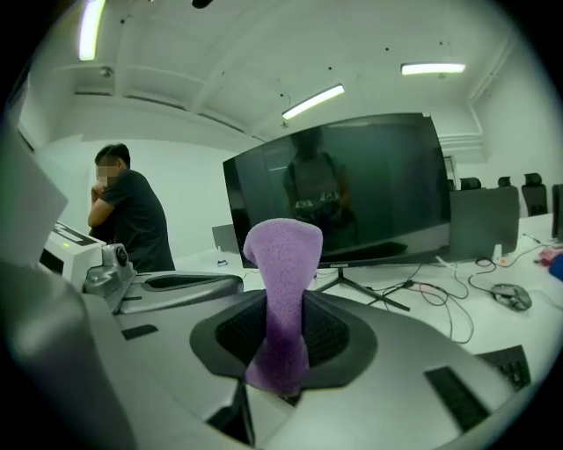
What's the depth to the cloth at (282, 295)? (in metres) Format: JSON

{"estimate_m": 0.10}

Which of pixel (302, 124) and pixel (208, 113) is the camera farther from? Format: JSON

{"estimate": "pixel (302, 124)"}

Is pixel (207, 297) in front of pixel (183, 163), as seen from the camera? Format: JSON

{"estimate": true}

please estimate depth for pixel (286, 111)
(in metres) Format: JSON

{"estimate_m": 2.00}

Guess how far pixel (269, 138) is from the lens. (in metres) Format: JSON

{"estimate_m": 3.56}

